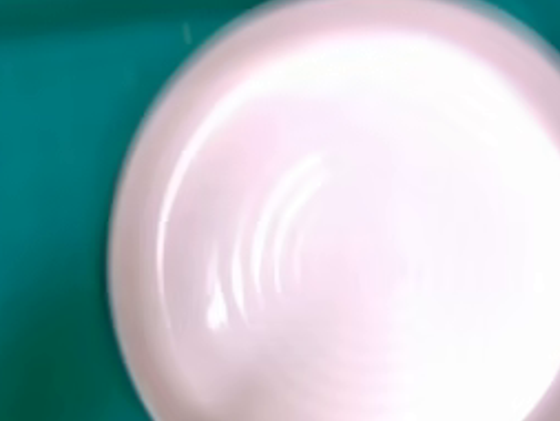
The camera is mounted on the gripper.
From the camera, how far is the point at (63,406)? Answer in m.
Looks like 0.235m.

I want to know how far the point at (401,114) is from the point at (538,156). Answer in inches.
~2.1in

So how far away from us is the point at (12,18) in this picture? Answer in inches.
It's 9.4in away.

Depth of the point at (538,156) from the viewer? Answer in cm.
Looks like 26.0cm.

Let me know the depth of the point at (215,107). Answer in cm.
It's about 23.5cm away.

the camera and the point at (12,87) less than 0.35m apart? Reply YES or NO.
YES

